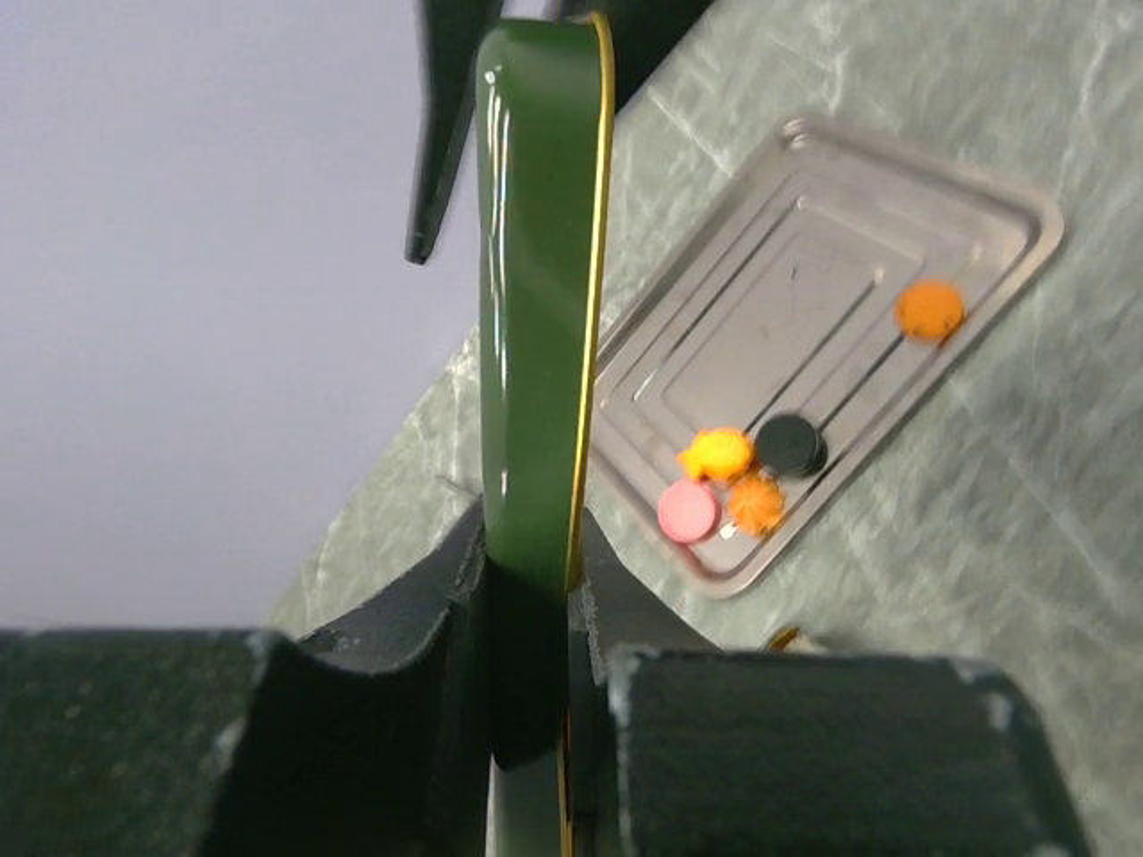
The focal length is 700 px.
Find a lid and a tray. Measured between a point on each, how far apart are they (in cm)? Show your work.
Lid: pixel (538, 322), depth ≈ 9.2 cm
Tray: pixel (1001, 215), depth ≈ 46.5 cm
Difference in the image plane ≈ 32.2 cm
Depth difference = 46.5 - 9.2 = 37.3 cm
Straight-line distance = √(difference in the image plane² + depth difference²) = √(32.2² + 37.3²) = 49.3 cm
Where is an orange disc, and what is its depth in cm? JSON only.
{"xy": [929, 309], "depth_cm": 46.5}
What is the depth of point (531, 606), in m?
0.10
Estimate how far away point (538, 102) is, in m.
0.09
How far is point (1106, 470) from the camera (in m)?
0.38
